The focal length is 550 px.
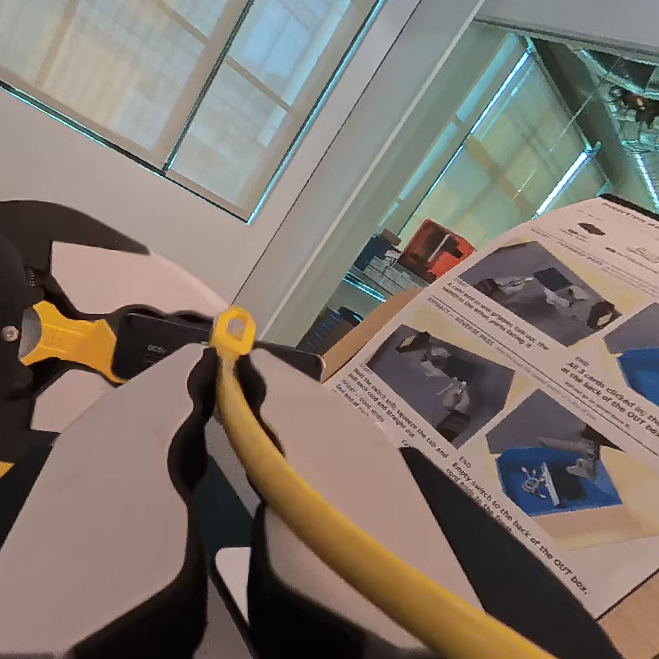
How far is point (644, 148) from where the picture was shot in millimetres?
4698

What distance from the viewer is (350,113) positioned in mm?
3730

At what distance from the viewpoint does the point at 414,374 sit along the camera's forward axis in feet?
1.705

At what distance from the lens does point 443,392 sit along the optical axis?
0.499 meters

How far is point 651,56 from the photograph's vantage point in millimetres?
2958

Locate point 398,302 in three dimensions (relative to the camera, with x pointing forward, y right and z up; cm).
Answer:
(57.3, 6.2, 2.2)

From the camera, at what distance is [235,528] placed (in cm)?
60.7

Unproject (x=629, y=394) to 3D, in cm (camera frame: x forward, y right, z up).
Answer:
(45.2, 21.5, -5.3)

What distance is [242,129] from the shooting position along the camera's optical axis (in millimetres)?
3401

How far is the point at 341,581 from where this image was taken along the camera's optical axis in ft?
0.233

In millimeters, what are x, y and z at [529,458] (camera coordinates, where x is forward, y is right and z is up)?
(446, 147, -102)

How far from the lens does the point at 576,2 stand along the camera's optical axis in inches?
125.51
